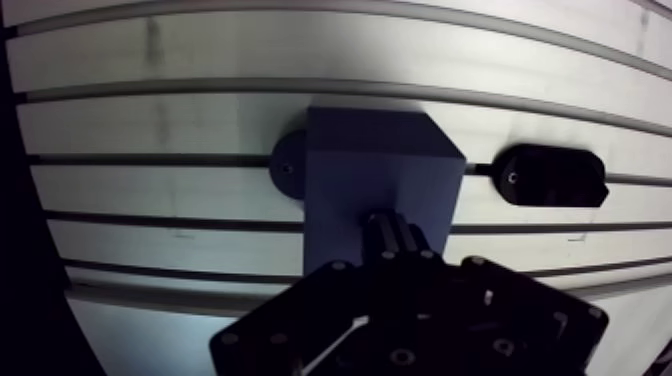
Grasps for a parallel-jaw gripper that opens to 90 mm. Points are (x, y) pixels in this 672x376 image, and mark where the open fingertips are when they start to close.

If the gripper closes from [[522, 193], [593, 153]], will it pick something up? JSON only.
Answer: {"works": false, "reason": "slips"}

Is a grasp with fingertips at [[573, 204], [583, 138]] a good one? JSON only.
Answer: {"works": true}

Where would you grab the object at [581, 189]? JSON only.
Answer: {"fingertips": [[544, 212], [573, 129]]}

